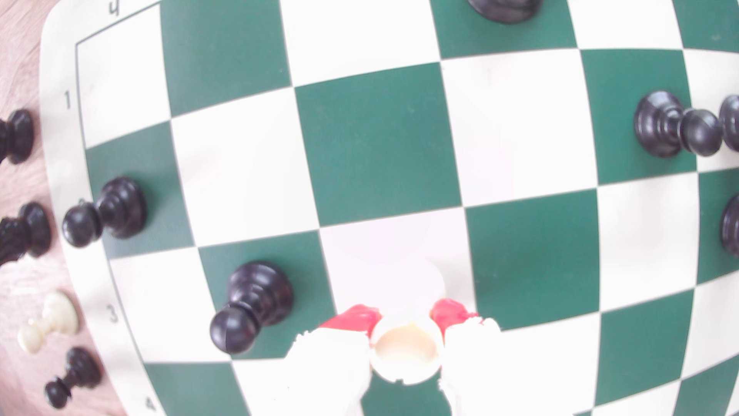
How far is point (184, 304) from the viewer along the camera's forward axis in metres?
0.13

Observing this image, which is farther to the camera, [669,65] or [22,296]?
[22,296]

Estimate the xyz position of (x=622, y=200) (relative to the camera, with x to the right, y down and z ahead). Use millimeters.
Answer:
(65, -5, 117)

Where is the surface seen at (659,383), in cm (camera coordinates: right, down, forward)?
(9.6, 5.8, 13.1)

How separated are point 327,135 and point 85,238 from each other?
7.2cm

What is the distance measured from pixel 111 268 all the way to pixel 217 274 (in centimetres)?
4.2

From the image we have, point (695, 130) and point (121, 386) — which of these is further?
point (121, 386)

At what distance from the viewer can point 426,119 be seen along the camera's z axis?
11.6 cm

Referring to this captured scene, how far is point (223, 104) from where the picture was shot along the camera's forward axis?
0.12m

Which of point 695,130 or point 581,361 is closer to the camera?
point 695,130

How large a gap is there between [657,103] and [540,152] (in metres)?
0.04

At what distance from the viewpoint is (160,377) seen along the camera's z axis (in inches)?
5.48

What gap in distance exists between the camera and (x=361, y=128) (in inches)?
4.61

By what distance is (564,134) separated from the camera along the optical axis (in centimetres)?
11.4

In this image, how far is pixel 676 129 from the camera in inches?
3.87

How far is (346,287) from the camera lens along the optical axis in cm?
12.7

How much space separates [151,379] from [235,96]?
10.3cm

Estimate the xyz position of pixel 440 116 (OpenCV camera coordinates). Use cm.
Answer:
(1.3, -2.5, 11.5)

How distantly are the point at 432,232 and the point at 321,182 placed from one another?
0.03 metres

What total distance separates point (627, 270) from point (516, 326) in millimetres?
37

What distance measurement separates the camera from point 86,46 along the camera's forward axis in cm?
11.4
